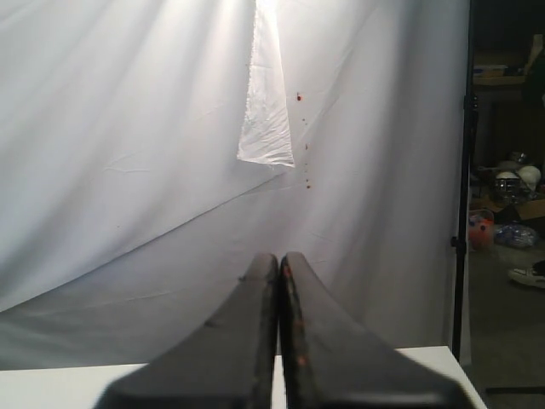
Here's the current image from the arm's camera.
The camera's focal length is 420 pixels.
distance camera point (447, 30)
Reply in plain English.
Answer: The camera is separated from point (447, 30) by 1.33 metres.
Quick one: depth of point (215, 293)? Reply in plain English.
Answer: Looking through the camera, point (215, 293) is about 1.33 metres away.
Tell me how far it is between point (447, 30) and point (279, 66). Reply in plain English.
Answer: The segment joining point (447, 30) and point (279, 66) has a length of 0.55 metres.
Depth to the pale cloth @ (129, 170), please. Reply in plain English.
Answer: In this image, the depth of the pale cloth @ (129, 170) is roughly 1.19 metres.
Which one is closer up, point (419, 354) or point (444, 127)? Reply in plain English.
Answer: Comparing how far point (419, 354) and point (444, 127) are from the camera, the nearer is point (419, 354).
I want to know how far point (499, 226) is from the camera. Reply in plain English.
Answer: In this image, the depth of point (499, 226) is roughly 4.04 metres.
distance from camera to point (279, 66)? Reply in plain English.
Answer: The camera sees point (279, 66) at a depth of 1.27 metres.
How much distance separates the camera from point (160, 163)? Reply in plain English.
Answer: From the lens, point (160, 163) is about 1.21 metres away.
